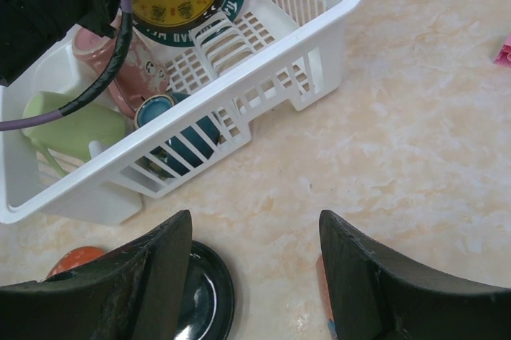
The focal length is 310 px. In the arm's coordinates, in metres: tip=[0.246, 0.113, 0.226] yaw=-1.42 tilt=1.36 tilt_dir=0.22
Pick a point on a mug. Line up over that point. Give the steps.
Mug: at (64, 136)
Where the gripper would land: (317, 282)
Offset right in the image ≈ -0.286 m
Offset up in the image ≈ 0.168 m
Image right, in the arm's axes = (cos(yaw), sin(yaw)) = (cos(-1.42), sin(-1.42)) = (0.150, -0.989)
Image up, in the arm's axes = (-sin(yaw), cos(yaw)) = (0.989, 0.150)
Move = offset right × image right + offset up × image up = -0.286 × (0.150, -0.989) + 0.168 × (0.989, 0.150) = (0.123, 0.308) m
Goal = tip + move = (0.246, 0.113) + (0.123, 0.308) = (0.369, 0.421) m
Length of the move = √(0.123² + 0.308²) = 0.332 m
Lined up to begin with (within 0.02 m)? 0.332 ≥ 0.02, so no
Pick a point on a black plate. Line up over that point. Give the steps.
Black plate: at (207, 300)
Where the gripper would land: (317, 282)
Offset right in the image ≈ -0.122 m
Offset up in the image ≈ -0.017 m
Image right, in the arm's axes = (cos(yaw), sin(yaw)) = (cos(-1.42), sin(-1.42)) = (0.150, -0.989)
Image up, in the arm's axes = (-sin(yaw), cos(yaw)) = (0.989, 0.150)
Move = offset right × image right + offset up × image up = -0.122 × (0.150, -0.989) + (-0.017) × (0.989, 0.150) = (-0.035, 0.118) m
Goal = tip + move = (0.246, 0.113) + (-0.035, 0.118) = (0.211, 0.231) m
Length of the move = √((-0.035)² + 0.118²) = 0.123 m
Lined up to begin with (within 0.02 m)? 0.123 ≥ 0.02, so no
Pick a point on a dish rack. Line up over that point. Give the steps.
Dish rack: at (283, 24)
Where the gripper would land: (317, 282)
Offset right in the image ≈ -0.018 m
Offset up in the image ≈ 0.379 m
Image right, in the arm's axes = (cos(yaw), sin(yaw)) = (cos(-1.42), sin(-1.42)) = (0.150, -0.989)
Image up, in the arm's axes = (-sin(yaw), cos(yaw)) = (0.989, 0.150)
Move = offset right × image right + offset up × image up = -0.018 × (0.150, -0.989) + 0.379 × (0.989, 0.150) = (0.372, 0.075) m
Goal = tip + move = (0.246, 0.113) + (0.372, 0.075) = (0.618, 0.188) m
Length of the move = √(0.372² + 0.075²) = 0.379 m
Lined up to begin with (within 0.02 m)? 0.379 ≥ 0.02, so no
